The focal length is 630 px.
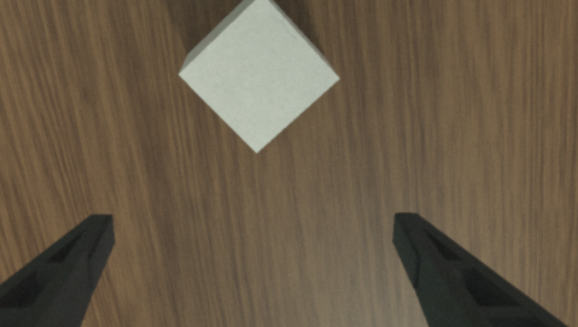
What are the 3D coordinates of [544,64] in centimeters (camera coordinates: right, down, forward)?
(8.4, -3.3, 21.6)

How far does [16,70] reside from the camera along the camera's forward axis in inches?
8.01

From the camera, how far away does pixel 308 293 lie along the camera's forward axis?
23.9 cm

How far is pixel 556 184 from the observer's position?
0.231 meters

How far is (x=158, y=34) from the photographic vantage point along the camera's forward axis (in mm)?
203

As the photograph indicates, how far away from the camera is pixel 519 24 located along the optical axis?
21.1cm

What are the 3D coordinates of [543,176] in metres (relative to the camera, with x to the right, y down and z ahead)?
(0.089, 0.005, 0.230)

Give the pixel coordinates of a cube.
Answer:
[257, 70]

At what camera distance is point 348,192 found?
227mm

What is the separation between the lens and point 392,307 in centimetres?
24.4

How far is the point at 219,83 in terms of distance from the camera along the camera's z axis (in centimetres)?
17.8
